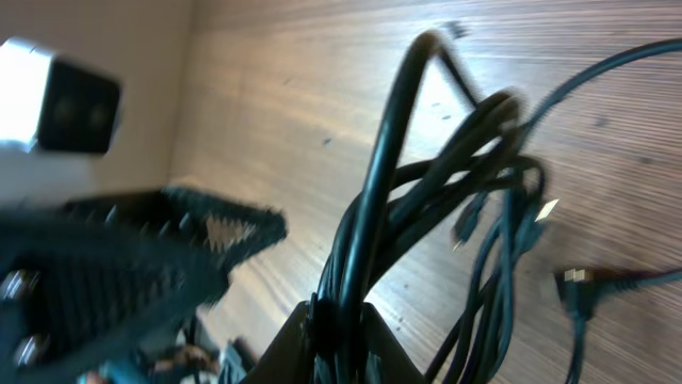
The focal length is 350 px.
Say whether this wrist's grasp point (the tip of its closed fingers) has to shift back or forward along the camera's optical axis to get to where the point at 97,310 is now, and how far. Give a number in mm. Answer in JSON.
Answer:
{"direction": "forward", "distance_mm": 18}

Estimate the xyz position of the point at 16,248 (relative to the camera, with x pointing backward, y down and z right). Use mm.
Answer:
(-104, 17, -98)

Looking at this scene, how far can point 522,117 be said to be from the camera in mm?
255

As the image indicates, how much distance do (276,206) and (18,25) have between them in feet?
1.703

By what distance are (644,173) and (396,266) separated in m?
0.197

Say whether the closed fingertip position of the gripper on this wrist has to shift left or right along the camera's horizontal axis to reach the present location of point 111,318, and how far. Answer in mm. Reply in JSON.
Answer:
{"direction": "left", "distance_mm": 74}

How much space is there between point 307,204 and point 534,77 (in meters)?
0.273

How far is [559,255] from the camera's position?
0.236 m

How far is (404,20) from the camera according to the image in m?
0.332

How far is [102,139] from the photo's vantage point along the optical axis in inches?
6.87

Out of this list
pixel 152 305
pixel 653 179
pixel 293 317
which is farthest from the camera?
pixel 653 179

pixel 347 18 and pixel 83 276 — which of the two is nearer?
pixel 83 276

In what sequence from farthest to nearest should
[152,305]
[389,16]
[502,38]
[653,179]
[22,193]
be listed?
1. [22,193]
2. [389,16]
3. [502,38]
4. [653,179]
5. [152,305]

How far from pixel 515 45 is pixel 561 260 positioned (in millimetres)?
161

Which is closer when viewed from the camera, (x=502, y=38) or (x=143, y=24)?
(x=502, y=38)

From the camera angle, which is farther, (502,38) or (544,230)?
(502,38)

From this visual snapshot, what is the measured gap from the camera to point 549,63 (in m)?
0.243

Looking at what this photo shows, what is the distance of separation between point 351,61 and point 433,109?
12.3 centimetres

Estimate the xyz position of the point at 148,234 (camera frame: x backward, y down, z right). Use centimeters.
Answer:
(-11.3, 1.4, -6.2)

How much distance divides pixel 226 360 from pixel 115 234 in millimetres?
492

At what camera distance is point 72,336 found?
0.112m

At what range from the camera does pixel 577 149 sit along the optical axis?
23.1 centimetres

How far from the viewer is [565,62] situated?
23.6 centimetres

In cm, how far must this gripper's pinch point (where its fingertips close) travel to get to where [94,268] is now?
8.3

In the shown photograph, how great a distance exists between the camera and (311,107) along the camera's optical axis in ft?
1.401

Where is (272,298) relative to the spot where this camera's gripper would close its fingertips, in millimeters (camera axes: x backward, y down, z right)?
(-384, 113, -90)

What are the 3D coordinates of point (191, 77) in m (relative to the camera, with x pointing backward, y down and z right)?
(-0.698, -0.231, -0.296)
